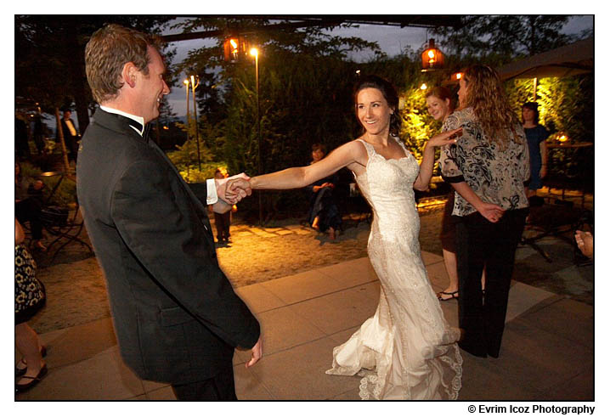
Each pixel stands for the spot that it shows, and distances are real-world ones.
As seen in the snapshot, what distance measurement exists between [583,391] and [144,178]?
3.07 meters

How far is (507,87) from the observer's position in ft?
38.3

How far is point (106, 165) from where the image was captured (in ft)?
4.81

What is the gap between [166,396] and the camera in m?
2.92

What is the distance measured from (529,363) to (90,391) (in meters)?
3.25

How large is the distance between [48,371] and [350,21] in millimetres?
11193

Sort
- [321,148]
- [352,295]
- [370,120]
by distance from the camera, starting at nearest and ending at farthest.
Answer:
[370,120] → [352,295] → [321,148]

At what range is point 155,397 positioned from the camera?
2906 millimetres

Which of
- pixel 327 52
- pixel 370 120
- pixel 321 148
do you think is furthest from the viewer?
pixel 327 52

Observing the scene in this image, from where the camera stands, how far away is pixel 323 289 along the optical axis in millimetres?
4773

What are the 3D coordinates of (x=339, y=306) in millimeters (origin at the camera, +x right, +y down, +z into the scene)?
(355, 1008, 4285)

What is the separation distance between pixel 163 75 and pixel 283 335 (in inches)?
102

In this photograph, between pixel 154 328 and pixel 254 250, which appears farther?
pixel 254 250

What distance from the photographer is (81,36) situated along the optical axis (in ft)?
40.0

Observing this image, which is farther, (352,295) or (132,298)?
(352,295)

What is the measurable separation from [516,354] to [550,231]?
3405 mm

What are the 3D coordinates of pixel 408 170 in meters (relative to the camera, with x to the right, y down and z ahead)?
(0.70, -0.26, 2.84)

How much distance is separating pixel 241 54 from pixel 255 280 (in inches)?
184

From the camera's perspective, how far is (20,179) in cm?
669

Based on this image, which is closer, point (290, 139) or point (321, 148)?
point (321, 148)

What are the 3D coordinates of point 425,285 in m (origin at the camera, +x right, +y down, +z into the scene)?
(0.80, 0.51, 2.75)

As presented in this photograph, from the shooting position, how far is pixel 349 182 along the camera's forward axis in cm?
823

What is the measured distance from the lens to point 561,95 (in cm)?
1116
